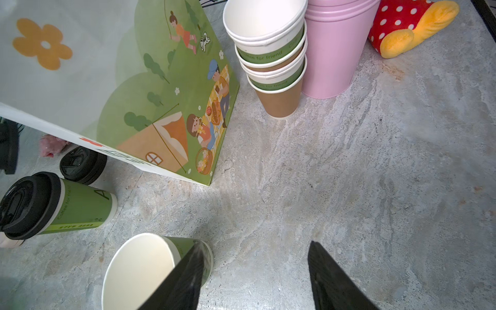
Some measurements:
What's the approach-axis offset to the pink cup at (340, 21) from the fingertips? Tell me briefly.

Looks like 17.5 centimeters.

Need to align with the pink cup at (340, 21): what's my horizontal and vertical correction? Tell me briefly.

Shift 9.8 centimeters right and 12.3 centimeters up.

